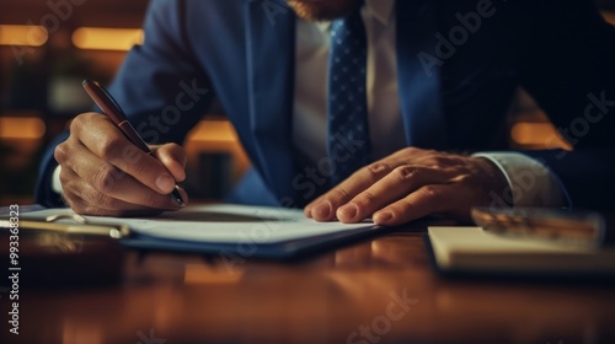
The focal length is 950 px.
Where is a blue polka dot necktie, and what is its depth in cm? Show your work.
Location: (347, 97)
Edges: (345, 178), (349, 15)
Size in the image = √((349 − 345)² + (178 − 15)²) = 163 px
Physical size ≈ 17.7 cm
Distance from the camera = focal length × physical size ÷ size in the image = 950 × 17.7 ÷ 163 = 103.2 cm
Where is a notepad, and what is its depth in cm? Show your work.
Location: (231, 231)
Edges: (25, 216), (381, 229)
Size in the image = √((381 − 25)² + (229 − 216)²) = 356 px
Physical size ≈ 25.7 cm
Distance from the camera = focal length × physical size ÷ size in the image = 950 × 25.7 ÷ 356 = 68.6 cm
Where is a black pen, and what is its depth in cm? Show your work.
Location: (121, 122)
Edges: (87, 80), (185, 205)
Size in the image = √((185 − 87)² + (205 − 80)²) = 159 px
Physical size ≈ 13.7 cm
Distance from the camera = focal length × physical size ÷ size in the image = 950 × 13.7 ÷ 159 = 81.9 cm
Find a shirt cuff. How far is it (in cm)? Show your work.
Location: (528, 181)
Edges: (479, 152), (567, 207)
Size in the image = √((567 − 479)² + (207 − 152)²) = 104 px
Physical size ≈ 9.5 cm
Distance from the camera = focal length × physical size ÷ size in the image = 950 × 9.5 ÷ 104 = 86.8 cm
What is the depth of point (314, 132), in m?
1.151
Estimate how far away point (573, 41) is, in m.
1.099
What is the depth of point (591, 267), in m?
0.575
